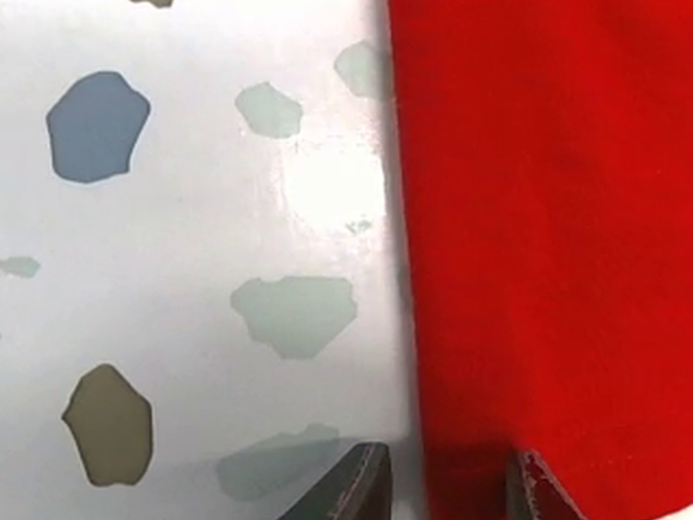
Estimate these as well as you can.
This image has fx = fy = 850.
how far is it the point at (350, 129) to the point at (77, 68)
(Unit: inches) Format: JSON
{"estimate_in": 1.5}

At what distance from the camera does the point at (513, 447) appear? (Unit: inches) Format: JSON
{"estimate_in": 6.0}

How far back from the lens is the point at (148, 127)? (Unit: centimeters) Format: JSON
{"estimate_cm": 12.6}

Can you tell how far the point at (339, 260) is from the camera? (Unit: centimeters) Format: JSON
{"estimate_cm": 13.8}

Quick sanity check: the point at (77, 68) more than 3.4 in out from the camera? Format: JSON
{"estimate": true}

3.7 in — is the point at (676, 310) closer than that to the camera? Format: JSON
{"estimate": false}

